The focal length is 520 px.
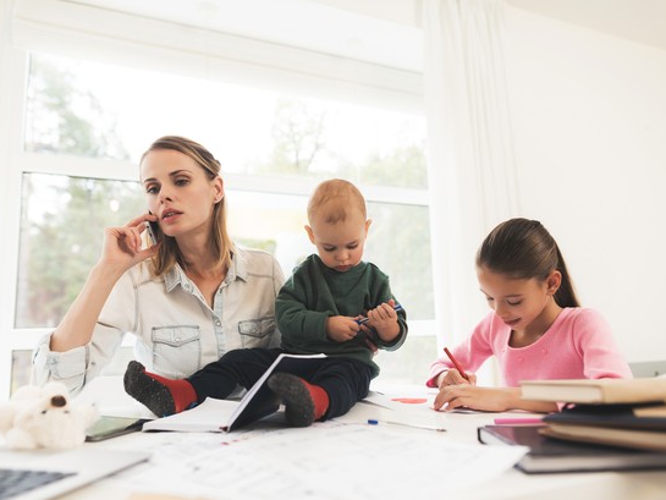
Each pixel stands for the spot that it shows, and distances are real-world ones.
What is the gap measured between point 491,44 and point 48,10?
6.92 feet

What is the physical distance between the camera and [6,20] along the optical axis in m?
2.04

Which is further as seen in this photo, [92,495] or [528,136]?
[528,136]

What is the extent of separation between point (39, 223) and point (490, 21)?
7.94 ft

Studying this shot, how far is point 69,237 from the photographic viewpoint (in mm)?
2178

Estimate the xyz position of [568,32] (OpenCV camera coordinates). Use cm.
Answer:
(139, -128, 308)

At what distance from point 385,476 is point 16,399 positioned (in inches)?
22.5

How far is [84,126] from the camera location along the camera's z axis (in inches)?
88.2

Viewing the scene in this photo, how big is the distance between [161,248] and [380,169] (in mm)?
1733

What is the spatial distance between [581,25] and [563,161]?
2.87 feet

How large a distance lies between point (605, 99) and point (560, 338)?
97.4 inches

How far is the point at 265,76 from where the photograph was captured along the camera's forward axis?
2.60 metres

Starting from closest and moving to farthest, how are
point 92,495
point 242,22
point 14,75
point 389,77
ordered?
point 92,495 < point 14,75 < point 242,22 < point 389,77

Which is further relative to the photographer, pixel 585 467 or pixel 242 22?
pixel 242 22

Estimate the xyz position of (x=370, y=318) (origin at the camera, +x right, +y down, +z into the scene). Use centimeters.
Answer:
(9, 16, 118)

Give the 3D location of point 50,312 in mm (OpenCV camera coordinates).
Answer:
(-1159, 256, 2101)

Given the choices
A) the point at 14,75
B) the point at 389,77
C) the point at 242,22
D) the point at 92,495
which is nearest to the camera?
the point at 92,495

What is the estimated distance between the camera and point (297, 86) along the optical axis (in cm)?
267

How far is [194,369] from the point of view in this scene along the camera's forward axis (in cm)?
129

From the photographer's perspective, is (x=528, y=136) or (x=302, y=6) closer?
(x=302, y=6)

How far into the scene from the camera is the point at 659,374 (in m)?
2.86

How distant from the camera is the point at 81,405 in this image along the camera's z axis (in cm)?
81

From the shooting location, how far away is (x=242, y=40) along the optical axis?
2550 mm
